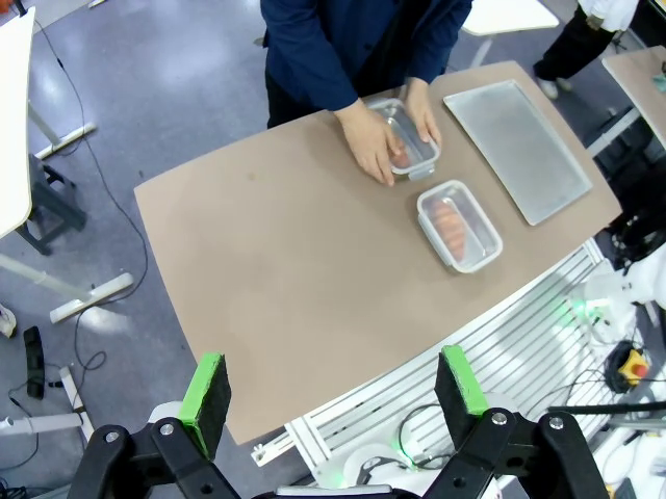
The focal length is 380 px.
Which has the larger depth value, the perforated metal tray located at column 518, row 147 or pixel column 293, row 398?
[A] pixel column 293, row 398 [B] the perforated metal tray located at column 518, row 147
B
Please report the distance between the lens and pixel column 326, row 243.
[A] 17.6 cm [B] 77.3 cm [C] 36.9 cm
B
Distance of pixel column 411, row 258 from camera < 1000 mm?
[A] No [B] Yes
B
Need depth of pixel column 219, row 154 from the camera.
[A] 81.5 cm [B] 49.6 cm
A
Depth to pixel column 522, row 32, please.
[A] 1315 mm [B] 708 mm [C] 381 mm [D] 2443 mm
D
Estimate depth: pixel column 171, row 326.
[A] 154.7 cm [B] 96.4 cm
A
